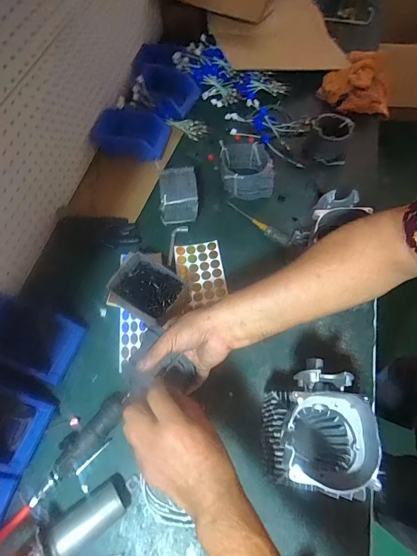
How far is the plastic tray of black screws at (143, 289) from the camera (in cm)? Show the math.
Edge pixels: (124, 260), (185, 304)
Real size ≈ 14.9 cm
Apparent size = √((185 − 124)² + (304 − 260)²) = 75 px
Focal length ≈ 330 px
Depth = focal length × real size / apparent size = 330 × 14.9 / 75 = 65.6 cm
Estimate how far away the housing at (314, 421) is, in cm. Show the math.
Edge pixels: (321, 359), (321, 493)
Real size ≈ 19.8 cm
Apparent size = 493 − 359 = 134 px
Depth = focal length × real size / apparent size = 330 × 19.8 / 134 = 48.8 cm
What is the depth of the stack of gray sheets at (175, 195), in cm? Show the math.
Edge pixels: (178, 167), (178, 224)
Real size ≈ 13.6 cm
Apparent size = 224 − 167 = 57 px
Depth = focal length × real size / apparent size = 330 × 13.6 / 57 = 78.7 cm
